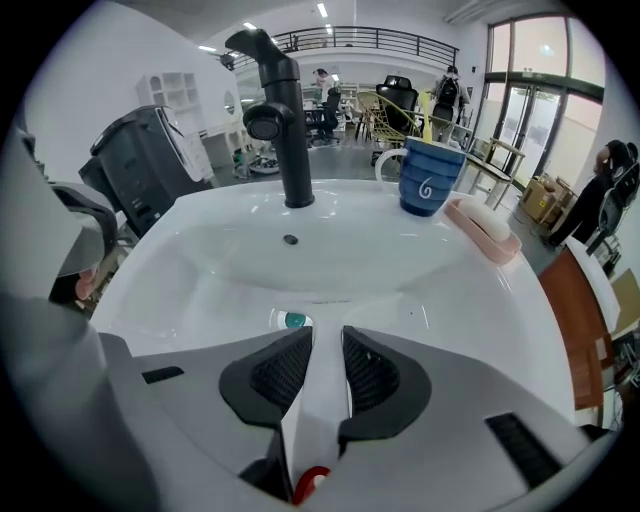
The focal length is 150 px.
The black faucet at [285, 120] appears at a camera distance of 11.9 cm.
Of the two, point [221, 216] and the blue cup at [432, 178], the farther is point [221, 216].
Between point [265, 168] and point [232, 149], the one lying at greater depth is point [232, 149].
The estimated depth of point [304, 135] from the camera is 14.5 cm.
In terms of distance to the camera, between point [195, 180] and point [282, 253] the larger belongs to point [195, 180].
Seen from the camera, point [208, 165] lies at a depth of 170.1 cm.
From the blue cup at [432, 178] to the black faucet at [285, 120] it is 16.6 cm.
